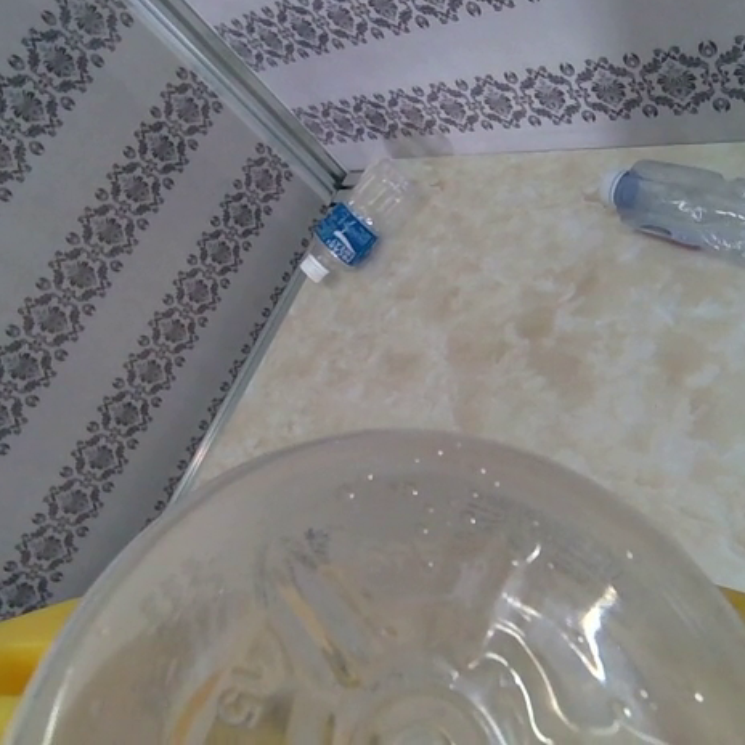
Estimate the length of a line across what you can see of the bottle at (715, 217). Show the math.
True size ≈ 5.4 cm
Edge pixels: (707, 250), (725, 179)
Size in the image = √((725 − 707)² + (250 − 179)²) = 73 px
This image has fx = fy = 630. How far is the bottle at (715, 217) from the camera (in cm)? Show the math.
Distance = focal length × true size / size in the image = 630 × 5.4 / 73 = 46.6 cm
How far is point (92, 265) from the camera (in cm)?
71.9
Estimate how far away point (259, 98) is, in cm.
80.0
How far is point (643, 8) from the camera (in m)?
0.468
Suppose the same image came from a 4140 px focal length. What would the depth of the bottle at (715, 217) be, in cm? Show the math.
Distance = focal length × true size / size in the image = 4140 × 5.4 / 73 = 306.2 cm
